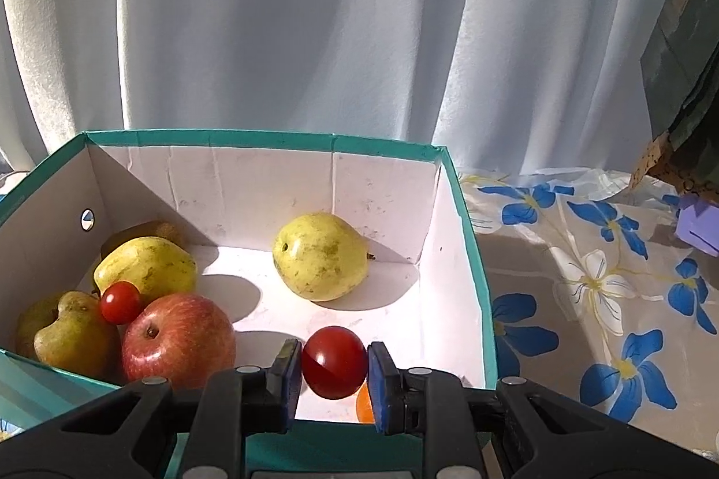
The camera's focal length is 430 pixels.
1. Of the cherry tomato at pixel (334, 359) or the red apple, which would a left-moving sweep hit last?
the red apple
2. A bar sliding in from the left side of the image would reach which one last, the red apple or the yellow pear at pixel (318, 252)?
the yellow pear
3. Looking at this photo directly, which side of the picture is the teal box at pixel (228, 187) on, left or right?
left
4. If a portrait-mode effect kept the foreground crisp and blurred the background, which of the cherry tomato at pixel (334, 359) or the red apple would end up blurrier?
the red apple
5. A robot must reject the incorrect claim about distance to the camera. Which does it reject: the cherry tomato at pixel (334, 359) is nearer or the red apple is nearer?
the red apple is nearer
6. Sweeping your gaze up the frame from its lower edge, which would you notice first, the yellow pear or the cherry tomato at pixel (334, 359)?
the cherry tomato
